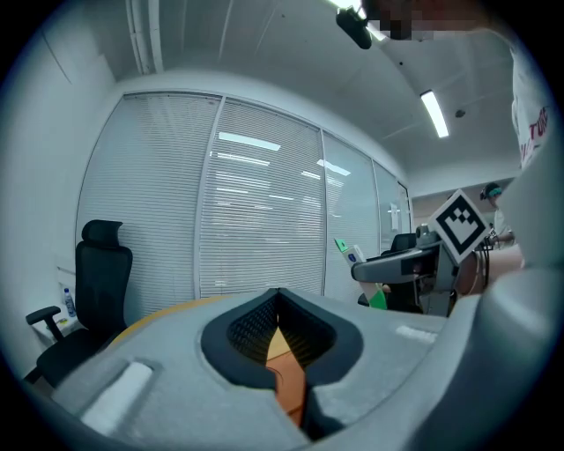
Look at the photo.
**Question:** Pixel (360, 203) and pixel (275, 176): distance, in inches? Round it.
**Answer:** Best guess: 47 in.

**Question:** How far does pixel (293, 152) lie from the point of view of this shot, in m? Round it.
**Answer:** It's roughly 1.21 m from the lens.

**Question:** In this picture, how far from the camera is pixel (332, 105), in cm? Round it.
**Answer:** Its depth is about 159 cm.

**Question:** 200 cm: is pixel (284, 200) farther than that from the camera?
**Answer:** No

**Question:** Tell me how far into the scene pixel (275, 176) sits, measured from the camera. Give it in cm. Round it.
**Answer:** Roughly 111 cm from the viewpoint.

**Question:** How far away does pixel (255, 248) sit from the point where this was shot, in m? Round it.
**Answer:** The camera is 0.99 m from pixel (255, 248).

